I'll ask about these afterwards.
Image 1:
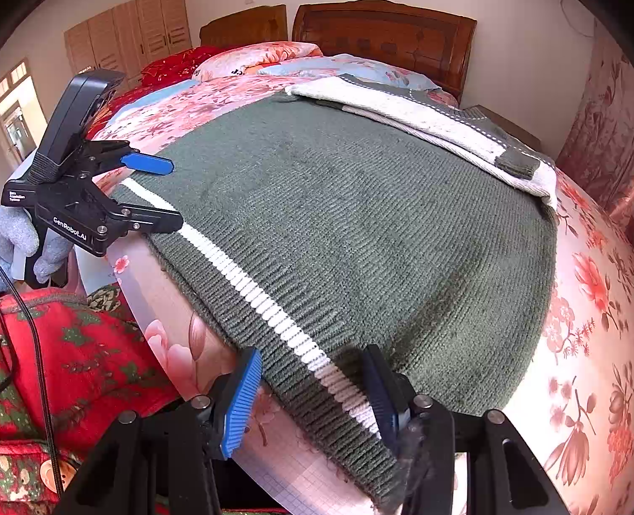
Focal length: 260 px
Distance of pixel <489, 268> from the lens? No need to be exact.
15 cm

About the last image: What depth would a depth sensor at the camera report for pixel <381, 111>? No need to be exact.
29 cm

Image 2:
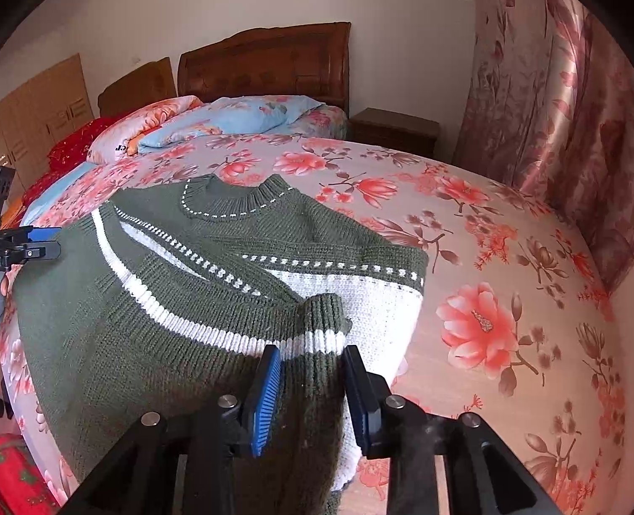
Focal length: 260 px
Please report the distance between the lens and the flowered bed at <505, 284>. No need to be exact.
19 cm

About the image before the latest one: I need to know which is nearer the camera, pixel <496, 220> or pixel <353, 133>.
pixel <496, 220>

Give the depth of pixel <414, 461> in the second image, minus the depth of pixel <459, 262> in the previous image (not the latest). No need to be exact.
-11 cm

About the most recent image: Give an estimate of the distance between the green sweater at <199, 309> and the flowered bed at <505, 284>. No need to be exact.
26 cm

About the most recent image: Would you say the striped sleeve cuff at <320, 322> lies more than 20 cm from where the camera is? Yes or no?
no

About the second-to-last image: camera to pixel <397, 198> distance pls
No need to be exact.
19 cm

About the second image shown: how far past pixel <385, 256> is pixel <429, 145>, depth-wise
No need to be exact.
97 cm

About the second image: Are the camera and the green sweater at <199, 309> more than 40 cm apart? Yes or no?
no

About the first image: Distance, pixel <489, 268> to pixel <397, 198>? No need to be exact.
9 cm

